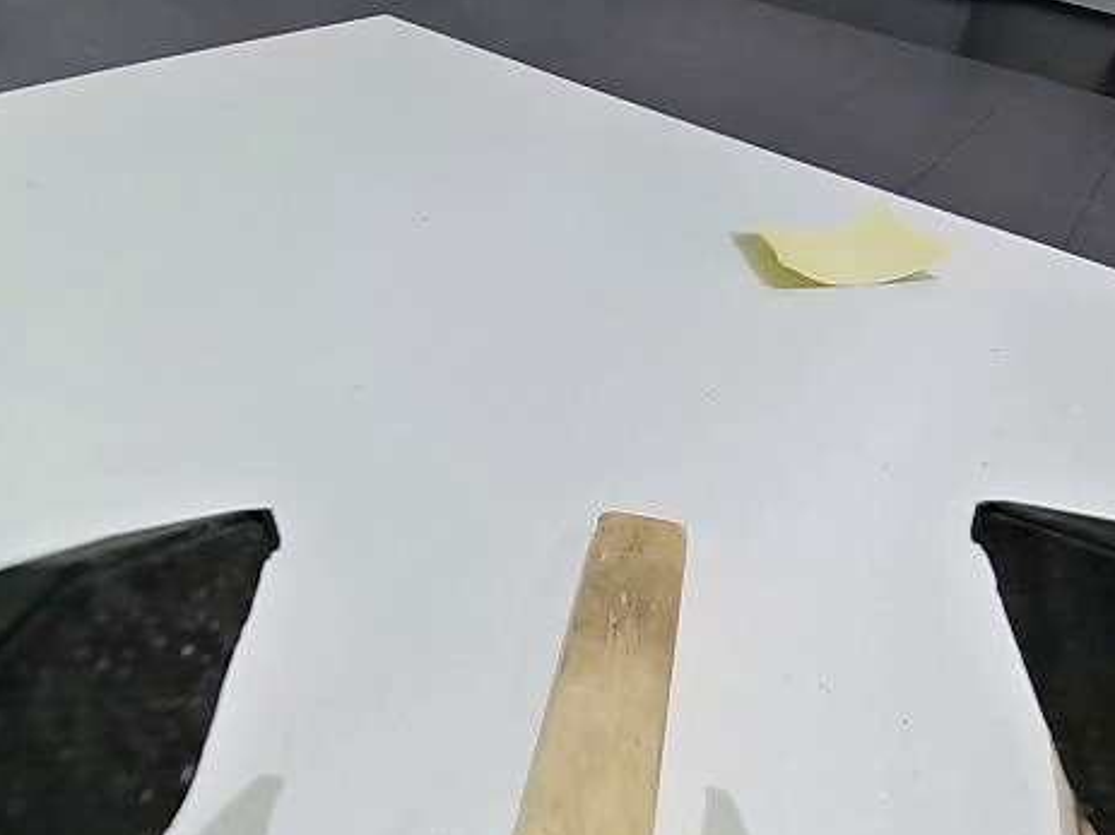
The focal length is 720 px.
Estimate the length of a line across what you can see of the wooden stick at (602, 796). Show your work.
Real size ≈ 2.5 cm
Endpoints: (528, 782), (653, 807)
Size in the image = √((653 - 528)² + (807 - 782)²) = 127 px
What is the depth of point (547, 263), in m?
0.311
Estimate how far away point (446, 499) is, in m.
0.203
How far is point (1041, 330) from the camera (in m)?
0.321
